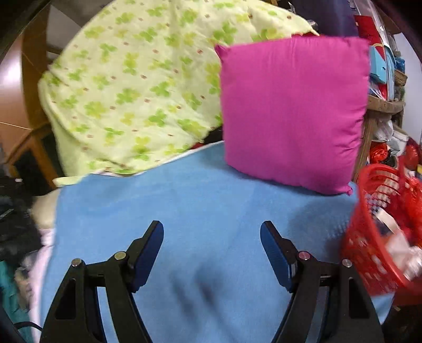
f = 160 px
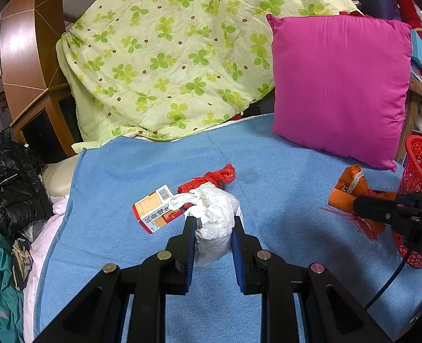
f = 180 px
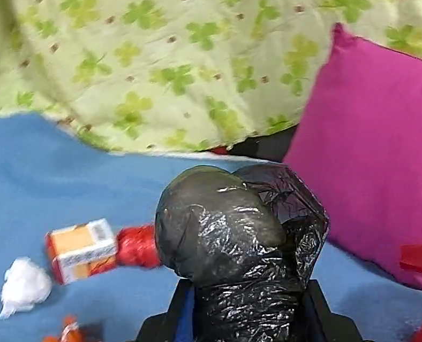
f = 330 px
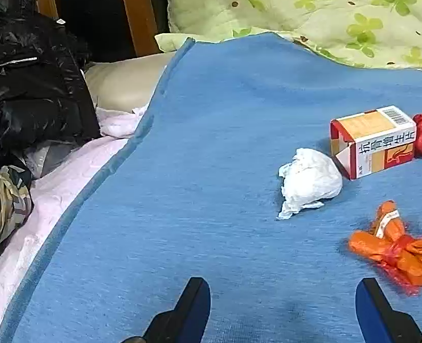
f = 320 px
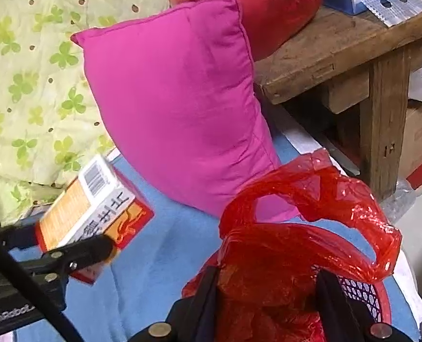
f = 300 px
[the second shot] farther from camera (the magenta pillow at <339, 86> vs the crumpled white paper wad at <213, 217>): The magenta pillow
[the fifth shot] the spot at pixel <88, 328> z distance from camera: 569 mm
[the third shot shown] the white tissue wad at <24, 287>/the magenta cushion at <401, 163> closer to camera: The white tissue wad
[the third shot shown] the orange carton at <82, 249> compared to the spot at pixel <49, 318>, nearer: The spot at pixel <49, 318>
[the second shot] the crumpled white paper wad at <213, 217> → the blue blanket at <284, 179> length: 281 mm
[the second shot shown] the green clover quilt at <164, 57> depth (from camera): 746 mm
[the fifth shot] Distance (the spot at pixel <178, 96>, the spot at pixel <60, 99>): 814 mm
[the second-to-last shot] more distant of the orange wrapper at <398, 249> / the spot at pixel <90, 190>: The spot at pixel <90, 190>
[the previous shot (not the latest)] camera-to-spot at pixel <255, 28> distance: 841 mm
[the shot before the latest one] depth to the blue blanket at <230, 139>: 423 mm
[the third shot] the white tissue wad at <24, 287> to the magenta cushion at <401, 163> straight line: 526 mm
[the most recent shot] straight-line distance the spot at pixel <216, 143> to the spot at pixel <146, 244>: 355 mm
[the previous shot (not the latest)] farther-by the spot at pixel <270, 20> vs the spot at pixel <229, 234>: 504 mm
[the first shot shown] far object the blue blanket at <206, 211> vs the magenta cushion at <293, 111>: The blue blanket
